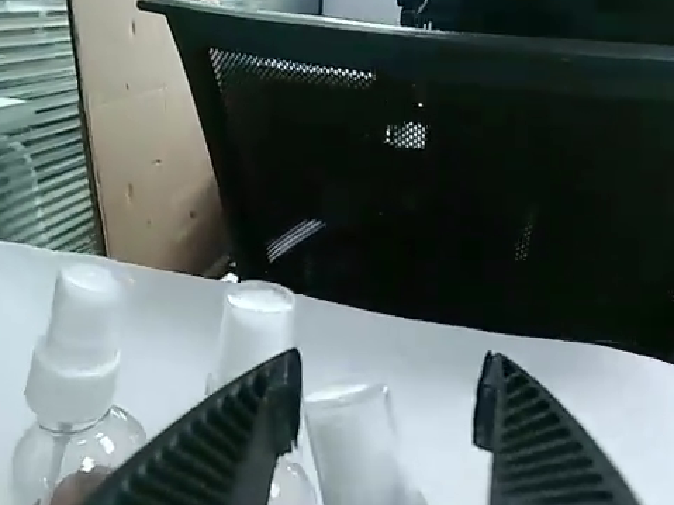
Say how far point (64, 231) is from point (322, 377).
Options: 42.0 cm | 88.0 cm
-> 88.0 cm
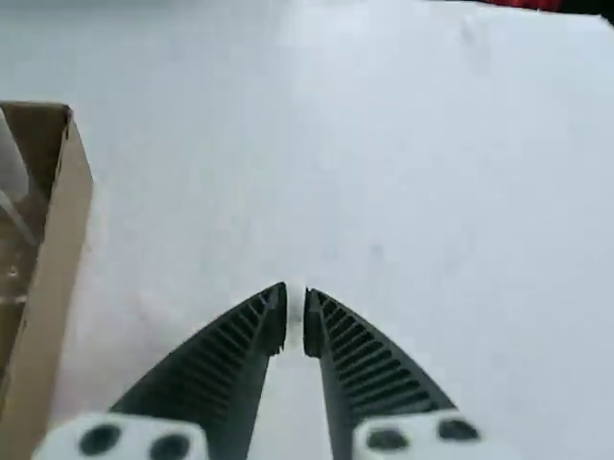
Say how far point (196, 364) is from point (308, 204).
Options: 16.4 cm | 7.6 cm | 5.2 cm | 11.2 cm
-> 16.4 cm
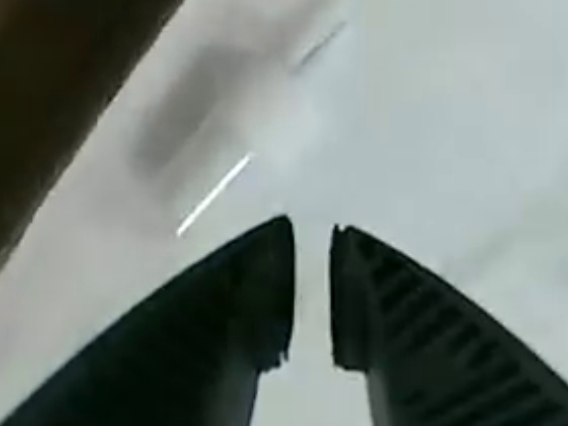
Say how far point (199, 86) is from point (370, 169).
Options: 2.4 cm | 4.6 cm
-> 4.6 cm
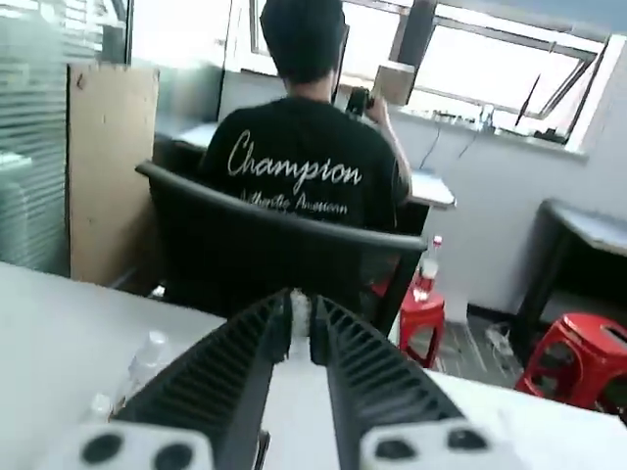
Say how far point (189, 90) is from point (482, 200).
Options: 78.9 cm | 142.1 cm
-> 142.1 cm
